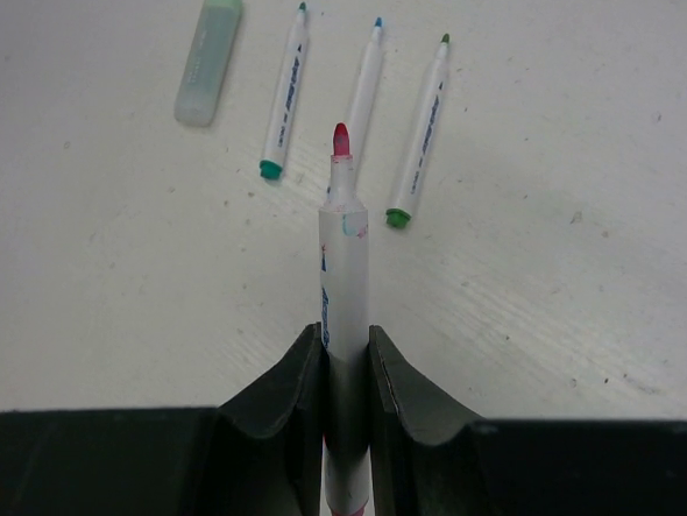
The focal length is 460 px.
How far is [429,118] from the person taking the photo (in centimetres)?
24.2

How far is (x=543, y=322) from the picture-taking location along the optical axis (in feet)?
0.701

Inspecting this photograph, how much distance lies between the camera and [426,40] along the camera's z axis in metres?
0.258

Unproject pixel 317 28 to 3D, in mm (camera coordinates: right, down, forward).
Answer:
(-16, -137, 274)

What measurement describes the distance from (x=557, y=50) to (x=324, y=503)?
259 mm

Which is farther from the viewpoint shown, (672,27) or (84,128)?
(84,128)

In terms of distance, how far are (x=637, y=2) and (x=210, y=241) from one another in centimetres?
26.2

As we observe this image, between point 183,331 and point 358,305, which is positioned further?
point 183,331

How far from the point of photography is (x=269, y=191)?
0.257m

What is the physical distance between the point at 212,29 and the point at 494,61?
166mm

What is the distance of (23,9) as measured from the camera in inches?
12.91

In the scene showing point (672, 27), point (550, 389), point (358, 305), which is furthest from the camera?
point (672, 27)

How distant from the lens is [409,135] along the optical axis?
24.5 centimetres

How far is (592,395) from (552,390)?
1.7 centimetres

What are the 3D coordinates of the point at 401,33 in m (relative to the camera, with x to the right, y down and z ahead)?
(0.033, -0.129, 0.262)

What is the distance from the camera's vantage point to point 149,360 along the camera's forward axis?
25.0 cm

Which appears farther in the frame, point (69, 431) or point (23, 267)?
point (23, 267)

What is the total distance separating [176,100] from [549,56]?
0.691 feet

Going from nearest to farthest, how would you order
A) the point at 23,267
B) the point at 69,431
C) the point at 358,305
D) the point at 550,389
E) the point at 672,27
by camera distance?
the point at 69,431
the point at 358,305
the point at 550,389
the point at 672,27
the point at 23,267

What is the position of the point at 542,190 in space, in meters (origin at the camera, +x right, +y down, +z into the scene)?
(0.099, -0.034, 0.227)

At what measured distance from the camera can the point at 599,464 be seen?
0.032m

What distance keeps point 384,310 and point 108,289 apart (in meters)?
0.160

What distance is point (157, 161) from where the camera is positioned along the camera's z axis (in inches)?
10.89
